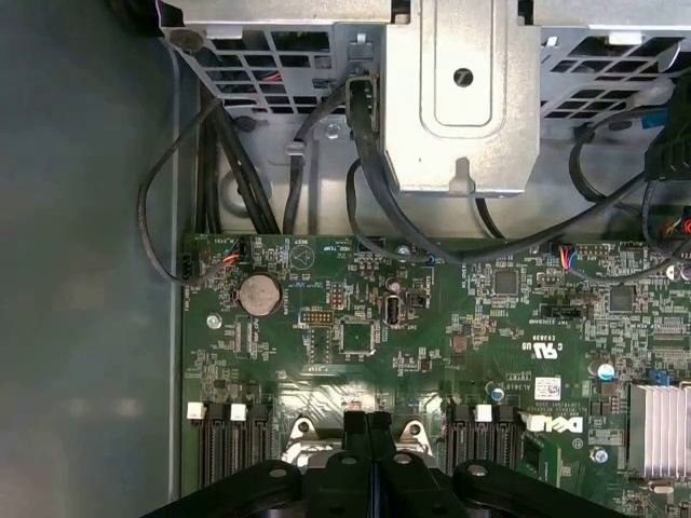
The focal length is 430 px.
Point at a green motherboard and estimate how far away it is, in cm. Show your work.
Position in the image: (512, 358)
Edges: (183, 361), (683, 385)
Size in the image = sqrt((683 - 183)**2 + (385 - 361)**2) = 501 px
True size ~ 24.7 cm
Distance from the camera = focal length * true size / size in the image = 430 * 24.7 / 501 = 21.2 cm
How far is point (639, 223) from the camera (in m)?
0.212
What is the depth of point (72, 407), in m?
0.133
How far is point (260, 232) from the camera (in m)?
0.224
